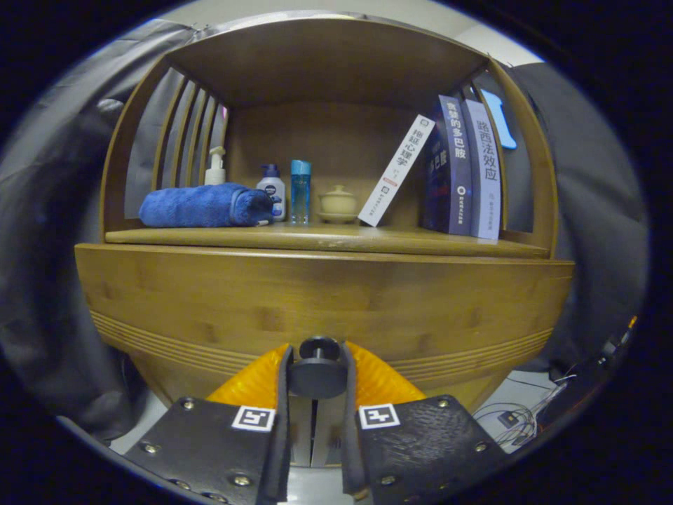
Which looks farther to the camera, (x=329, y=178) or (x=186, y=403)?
(x=329, y=178)

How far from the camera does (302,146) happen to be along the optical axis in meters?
0.498

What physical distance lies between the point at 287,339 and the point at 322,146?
1.655 feet

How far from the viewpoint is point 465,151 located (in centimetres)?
27.0

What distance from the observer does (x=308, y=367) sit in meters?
0.110

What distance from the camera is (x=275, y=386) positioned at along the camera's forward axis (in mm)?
89

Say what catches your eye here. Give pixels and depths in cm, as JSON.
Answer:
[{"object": "countertop", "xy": [328, 238], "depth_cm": 18.7}]

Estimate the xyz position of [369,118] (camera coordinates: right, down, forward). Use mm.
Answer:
(89, -391, 486)

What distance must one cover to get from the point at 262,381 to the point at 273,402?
2.0 centimetres

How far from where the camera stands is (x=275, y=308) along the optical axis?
0.505 feet

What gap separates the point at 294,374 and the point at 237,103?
2.185ft

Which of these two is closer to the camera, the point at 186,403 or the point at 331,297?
the point at 186,403

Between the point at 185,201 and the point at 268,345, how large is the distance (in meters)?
0.214

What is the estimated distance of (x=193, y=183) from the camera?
1.263 feet

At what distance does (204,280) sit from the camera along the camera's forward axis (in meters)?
0.152

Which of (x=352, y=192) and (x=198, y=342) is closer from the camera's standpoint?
(x=198, y=342)

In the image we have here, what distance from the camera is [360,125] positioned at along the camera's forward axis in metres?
0.490

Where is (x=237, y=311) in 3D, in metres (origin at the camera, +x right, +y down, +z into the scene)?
(-0.073, 0.049, 0.154)
